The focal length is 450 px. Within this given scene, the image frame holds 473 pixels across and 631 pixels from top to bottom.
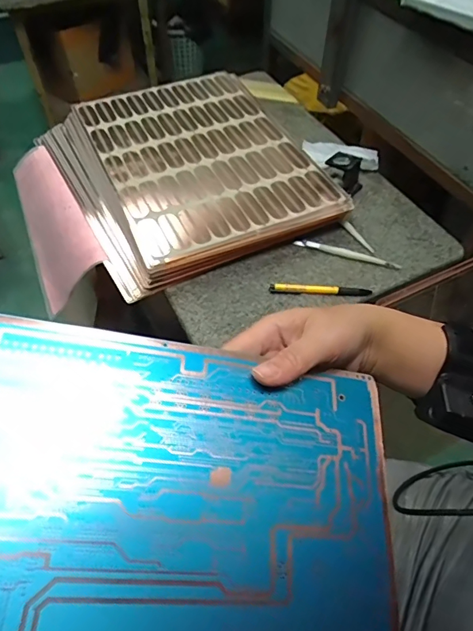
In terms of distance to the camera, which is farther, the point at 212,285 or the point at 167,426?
the point at 212,285

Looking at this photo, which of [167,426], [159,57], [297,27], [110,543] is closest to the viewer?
[110,543]

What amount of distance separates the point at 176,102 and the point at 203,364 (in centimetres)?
66.5

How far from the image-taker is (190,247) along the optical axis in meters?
0.575

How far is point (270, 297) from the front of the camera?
0.584 m

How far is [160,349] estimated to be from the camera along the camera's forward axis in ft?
0.907

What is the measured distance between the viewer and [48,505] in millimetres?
226

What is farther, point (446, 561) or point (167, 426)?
point (446, 561)

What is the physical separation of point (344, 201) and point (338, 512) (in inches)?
18.39

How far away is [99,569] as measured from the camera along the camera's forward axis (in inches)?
8.71

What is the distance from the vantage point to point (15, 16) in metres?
1.244

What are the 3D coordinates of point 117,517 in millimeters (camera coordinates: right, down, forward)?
(-63, 106, 234)

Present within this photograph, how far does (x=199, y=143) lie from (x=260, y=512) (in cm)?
61.8

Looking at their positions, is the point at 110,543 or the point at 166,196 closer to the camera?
the point at 110,543

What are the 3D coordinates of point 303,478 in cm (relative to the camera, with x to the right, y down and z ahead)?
(4.1, 9.9, 27.2)

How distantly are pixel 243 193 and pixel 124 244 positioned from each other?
0.187 m

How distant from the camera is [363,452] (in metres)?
0.292

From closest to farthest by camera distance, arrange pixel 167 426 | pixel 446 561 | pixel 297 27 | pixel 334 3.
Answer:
1. pixel 167 426
2. pixel 446 561
3. pixel 334 3
4. pixel 297 27

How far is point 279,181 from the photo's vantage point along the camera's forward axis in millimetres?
663

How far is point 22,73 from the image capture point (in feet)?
5.556

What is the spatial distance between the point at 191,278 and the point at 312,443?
1.182ft

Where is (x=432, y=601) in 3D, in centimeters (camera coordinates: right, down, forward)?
(16.7, 24.3, 38.0)

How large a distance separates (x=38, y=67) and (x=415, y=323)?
1494 millimetres
